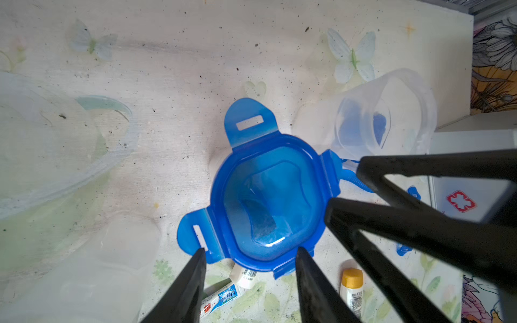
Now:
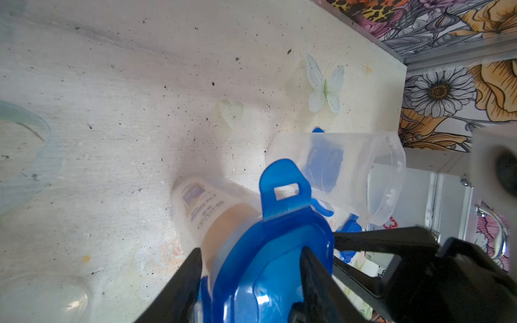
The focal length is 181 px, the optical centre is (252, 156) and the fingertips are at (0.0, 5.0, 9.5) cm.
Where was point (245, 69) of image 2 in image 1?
[264, 52]
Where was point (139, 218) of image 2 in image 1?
[189, 179]
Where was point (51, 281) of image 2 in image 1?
[136, 218]
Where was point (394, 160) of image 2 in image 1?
[424, 104]
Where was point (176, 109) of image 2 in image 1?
[210, 93]
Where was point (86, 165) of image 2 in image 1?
[153, 138]
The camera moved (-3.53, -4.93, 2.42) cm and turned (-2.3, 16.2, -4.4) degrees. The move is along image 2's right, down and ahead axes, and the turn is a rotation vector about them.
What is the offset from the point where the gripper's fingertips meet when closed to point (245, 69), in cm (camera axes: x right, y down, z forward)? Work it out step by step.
Same point in image 1: (264, 52)
Lens distortion: small, but non-square pixels can throw off triangulation
Depth ≈ 23.0 cm
Right of the camera ≈ -1.0 cm
Down from the camera ≈ -10.4 cm
Offset = (right, down, depth) − fingertips = (-1.0, -10.4, 23.0) − (0.0, 5.0, 9.5) = (-1.0, -15.4, 13.5) cm
Would closing now pinch that exact spot? no
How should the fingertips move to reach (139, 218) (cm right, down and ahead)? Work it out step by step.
Same point in image 1: (189, 179)
Lens distortion: small
Without the rotation = (189, 179) rotated by (2.3, -16.2, 4.4) degrees = (122, 167)
Shift in y = 167 − 218 = -51 px
Pixels from centre = 167 − 156 = 11 px
Depth = (focal length × move down − pixels from centre × move ahead) ÷ shift = (181 × (-4.93) − 11 × 2.42) ÷ (-51) = (-892.33 − 26.62) ÷ (-51) = -918.95 ÷ (-51) = 18.0 cm
Right of the camera ≈ -11.2 cm
Down from the camera ≈ 5.8 cm
Offset = (right, down, depth) − fingertips = (-11.2, 5.8, 18.0) − (0.0, 5.0, 9.5) = (-11.2, 0.8, 8.5) cm
Would closing now pinch that exact spot? no
